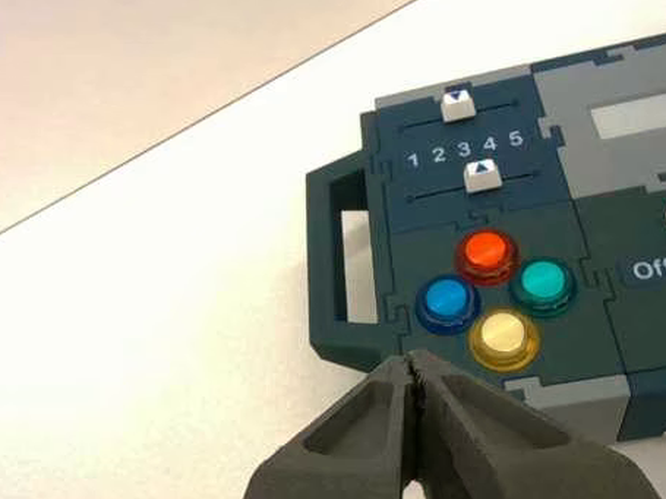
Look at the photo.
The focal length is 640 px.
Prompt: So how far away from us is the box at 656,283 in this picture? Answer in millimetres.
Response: Close to 295 millimetres.

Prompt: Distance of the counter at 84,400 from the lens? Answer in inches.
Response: About 18.1 inches from the camera.

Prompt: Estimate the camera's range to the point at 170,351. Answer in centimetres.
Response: 46.2 centimetres or so.

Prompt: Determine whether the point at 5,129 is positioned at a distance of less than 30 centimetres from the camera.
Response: no

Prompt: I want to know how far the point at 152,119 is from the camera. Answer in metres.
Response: Approximately 0.584 metres.

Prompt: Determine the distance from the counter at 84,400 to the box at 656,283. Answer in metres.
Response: About 0.384 metres, straight-line.

